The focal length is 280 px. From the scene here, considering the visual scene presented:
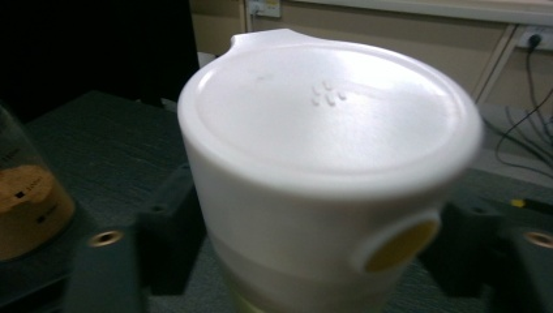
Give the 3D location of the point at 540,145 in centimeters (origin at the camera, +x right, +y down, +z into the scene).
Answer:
(162.1, -6.7, 172.6)

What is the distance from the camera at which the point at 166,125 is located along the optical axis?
2.140 feet

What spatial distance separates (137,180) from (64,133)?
0.850 feet

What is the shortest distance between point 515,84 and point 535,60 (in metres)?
0.14

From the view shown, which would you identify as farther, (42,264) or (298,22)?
(298,22)

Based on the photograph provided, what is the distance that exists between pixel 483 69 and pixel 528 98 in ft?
1.15

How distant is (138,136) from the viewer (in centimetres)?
62.4

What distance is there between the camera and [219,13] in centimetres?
189.6

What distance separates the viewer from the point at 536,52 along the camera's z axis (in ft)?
4.98

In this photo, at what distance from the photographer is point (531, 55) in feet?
5.02

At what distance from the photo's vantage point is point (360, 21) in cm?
165.2

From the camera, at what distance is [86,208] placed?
0.48 meters

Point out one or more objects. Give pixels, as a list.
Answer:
- white lid [326, 118]

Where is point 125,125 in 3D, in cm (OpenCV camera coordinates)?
(-34.6, -7.0, 65.2)

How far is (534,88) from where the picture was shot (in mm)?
1627

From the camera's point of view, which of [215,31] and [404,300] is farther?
[215,31]

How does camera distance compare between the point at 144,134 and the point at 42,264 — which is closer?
the point at 42,264

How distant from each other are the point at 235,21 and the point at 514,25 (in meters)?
1.58
